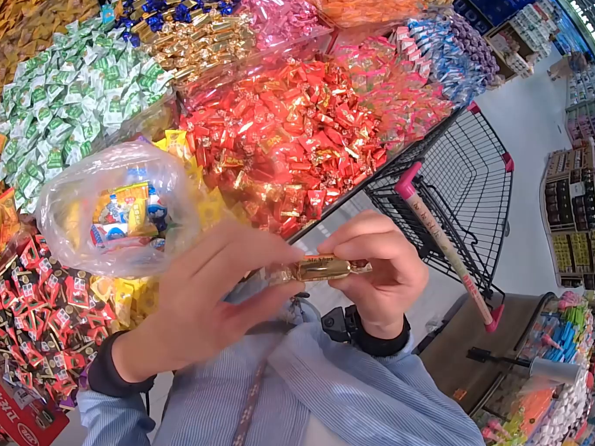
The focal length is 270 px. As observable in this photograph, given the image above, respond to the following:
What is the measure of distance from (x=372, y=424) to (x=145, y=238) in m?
0.319

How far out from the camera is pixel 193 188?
375mm

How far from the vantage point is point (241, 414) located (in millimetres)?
196

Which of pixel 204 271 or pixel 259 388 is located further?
pixel 259 388

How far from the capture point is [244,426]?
0.181m

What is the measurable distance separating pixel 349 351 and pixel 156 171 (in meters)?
0.323

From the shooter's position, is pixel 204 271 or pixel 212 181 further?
pixel 212 181

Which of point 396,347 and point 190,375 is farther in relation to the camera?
point 396,347

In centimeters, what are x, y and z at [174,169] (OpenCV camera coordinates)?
(-12.1, -5.5, 24.3)

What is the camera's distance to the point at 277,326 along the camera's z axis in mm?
391

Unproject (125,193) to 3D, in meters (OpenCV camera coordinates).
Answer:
(-0.188, -0.036, 0.252)

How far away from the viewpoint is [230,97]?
378mm

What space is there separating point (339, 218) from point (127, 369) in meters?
1.363

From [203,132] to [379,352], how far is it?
16.36 inches

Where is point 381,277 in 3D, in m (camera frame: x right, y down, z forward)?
(0.065, 0.041, 0.197)

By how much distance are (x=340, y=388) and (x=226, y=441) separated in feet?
0.377

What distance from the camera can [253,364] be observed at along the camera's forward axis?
0.279 m

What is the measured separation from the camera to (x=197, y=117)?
1.267 feet

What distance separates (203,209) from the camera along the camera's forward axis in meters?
0.380

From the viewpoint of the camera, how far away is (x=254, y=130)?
0.391 metres

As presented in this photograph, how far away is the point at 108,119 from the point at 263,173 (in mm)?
241

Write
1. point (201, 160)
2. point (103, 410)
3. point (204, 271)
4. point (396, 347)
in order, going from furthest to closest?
point (201, 160), point (396, 347), point (103, 410), point (204, 271)

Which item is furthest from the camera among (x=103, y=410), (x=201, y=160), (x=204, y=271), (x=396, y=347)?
(x=201, y=160)
